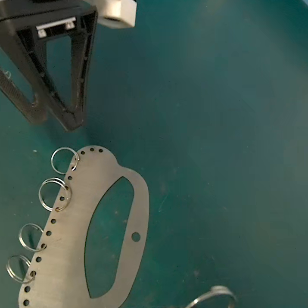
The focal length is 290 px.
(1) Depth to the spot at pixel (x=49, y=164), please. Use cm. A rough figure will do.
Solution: About 28 centimeters
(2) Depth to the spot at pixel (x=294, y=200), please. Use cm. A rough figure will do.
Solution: About 32 centimeters
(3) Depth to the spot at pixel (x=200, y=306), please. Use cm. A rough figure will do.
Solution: About 24 centimeters
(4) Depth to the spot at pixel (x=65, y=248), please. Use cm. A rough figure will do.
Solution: About 24 centimeters
